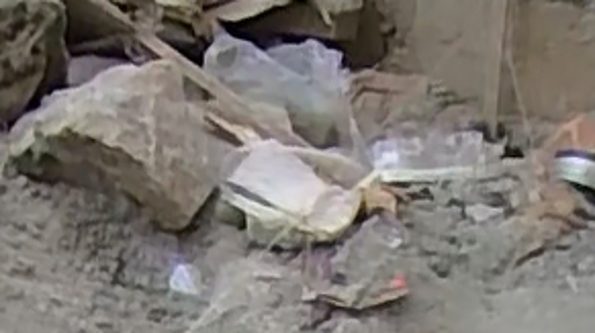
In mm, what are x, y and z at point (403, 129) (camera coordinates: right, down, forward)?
(133, -46, 1509)

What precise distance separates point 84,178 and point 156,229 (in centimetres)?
9.4

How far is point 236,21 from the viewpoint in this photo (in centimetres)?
154.8

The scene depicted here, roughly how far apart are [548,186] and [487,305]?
182 mm

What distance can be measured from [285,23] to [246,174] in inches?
12.68

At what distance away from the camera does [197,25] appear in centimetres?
151.6

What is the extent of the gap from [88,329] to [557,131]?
2.321 feet

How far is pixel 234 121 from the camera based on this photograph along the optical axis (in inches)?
56.54

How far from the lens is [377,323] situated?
1.207 meters

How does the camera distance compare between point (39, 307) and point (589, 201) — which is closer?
point (39, 307)

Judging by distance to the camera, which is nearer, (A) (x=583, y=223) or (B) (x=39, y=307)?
(B) (x=39, y=307)

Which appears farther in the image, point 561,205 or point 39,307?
point 561,205

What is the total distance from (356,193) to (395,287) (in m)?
0.122

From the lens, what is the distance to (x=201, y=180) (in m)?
1.302

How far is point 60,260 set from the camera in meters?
1.232

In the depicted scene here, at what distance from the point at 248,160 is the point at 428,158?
249 mm

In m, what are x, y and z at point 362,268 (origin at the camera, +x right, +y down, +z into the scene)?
(0.066, 0.104, 1.220)

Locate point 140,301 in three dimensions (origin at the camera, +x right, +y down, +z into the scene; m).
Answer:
(-0.166, 0.142, 1.252)

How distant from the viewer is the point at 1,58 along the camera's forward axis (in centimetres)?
134.1

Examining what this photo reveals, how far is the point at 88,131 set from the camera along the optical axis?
1228 mm

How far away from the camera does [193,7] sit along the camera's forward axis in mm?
1515
